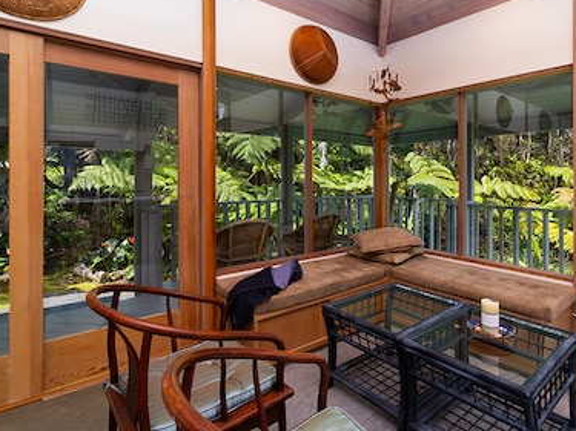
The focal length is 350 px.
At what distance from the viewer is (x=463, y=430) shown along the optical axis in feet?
5.68

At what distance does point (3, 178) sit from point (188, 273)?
1218 millimetres

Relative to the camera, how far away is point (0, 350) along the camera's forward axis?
2.33 m

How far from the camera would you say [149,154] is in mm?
2647

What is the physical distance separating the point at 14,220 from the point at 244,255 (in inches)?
58.2

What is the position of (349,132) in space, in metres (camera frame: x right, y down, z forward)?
(0.71, -0.93, 3.65)

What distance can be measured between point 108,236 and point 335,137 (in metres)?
2.15

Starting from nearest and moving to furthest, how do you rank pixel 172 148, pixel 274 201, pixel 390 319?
pixel 390 319, pixel 172 148, pixel 274 201

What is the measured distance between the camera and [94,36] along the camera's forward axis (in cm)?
227

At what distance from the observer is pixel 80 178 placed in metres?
2.47

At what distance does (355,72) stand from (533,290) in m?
2.60

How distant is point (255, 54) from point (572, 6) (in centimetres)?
247

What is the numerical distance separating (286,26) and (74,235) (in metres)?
2.28

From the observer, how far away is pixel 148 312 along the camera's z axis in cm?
280

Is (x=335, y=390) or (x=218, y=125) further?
(x=218, y=125)

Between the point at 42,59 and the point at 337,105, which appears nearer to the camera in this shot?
the point at 42,59

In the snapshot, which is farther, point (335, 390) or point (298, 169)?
point (298, 169)

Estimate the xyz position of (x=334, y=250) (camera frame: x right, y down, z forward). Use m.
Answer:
(0.53, 0.34, 3.58)

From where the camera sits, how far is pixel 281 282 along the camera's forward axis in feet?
8.38

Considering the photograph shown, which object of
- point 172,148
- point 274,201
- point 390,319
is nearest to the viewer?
point 390,319

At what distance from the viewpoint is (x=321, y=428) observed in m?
1.25

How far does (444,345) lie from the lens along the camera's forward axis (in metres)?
1.78

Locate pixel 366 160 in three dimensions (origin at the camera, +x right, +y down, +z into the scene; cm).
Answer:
(93, -65, 378)
